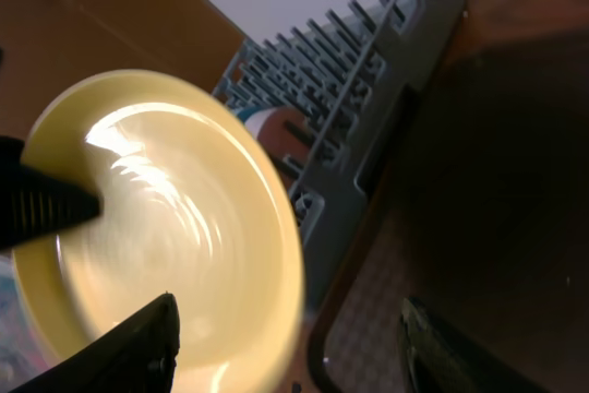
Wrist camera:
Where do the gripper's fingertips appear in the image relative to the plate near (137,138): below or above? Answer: below
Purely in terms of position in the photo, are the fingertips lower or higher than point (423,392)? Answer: higher
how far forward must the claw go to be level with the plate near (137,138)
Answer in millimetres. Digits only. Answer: 126
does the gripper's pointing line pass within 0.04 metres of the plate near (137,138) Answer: no
